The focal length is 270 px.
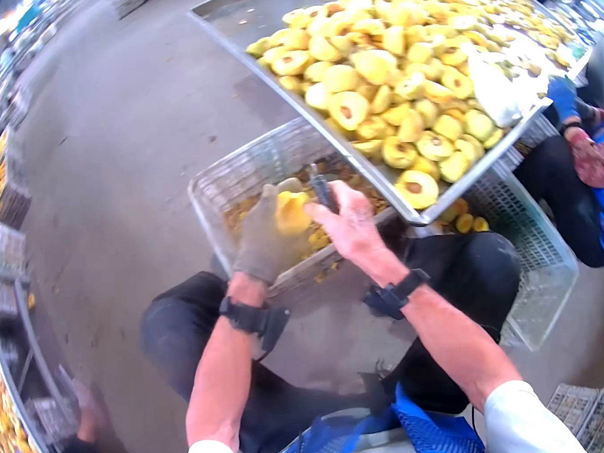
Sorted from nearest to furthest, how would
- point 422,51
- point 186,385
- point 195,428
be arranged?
point 195,428
point 186,385
point 422,51

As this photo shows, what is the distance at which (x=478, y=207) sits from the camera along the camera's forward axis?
0.83 meters

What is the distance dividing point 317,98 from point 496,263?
1.459 ft

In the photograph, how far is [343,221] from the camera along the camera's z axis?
14.26 inches

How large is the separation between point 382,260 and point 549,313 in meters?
0.67

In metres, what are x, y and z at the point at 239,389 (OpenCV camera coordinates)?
(-0.093, 0.218, 0.315)

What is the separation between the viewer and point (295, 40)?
1.772 feet

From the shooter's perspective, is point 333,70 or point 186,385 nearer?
point 186,385

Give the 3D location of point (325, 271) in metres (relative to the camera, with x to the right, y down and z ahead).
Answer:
(0.075, 0.147, 0.872)

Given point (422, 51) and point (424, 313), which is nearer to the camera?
point (424, 313)

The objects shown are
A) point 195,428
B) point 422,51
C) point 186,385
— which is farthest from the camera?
point 422,51

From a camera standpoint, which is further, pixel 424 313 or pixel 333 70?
pixel 333 70

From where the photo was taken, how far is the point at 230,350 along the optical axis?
328 millimetres

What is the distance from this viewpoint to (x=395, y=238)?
0.88 m

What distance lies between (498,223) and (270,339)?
857 millimetres

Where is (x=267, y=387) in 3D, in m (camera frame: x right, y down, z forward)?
(-0.064, 0.258, 0.385)

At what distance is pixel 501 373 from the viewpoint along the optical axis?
227 millimetres

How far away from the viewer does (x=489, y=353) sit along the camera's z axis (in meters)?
0.25

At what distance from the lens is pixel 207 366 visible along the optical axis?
0.31 metres

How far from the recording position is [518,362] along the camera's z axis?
630 millimetres

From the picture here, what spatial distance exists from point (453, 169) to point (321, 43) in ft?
1.27

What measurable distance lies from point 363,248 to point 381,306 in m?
0.09

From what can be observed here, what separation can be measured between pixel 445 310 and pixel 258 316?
0.25 meters
